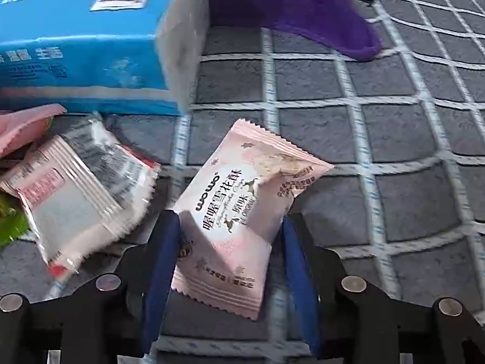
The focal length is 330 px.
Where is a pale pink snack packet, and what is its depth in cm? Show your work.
Position in the image: (232, 211)
Endpoints: (184, 191), (274, 236)
Apparent size = sqrt((274 - 184)^2 + (236 - 191)^2) = 101 px
True size: about 3.7 cm
Depth = focal length * true size / apparent size = 330 * 3.7 / 101 = 12.1 cm
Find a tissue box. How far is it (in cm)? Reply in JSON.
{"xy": [110, 34], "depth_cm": 12.4}
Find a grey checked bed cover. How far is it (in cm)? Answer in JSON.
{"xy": [417, 206], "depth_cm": 12.5}
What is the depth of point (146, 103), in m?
0.156
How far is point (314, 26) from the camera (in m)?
0.194
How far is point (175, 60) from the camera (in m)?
0.144
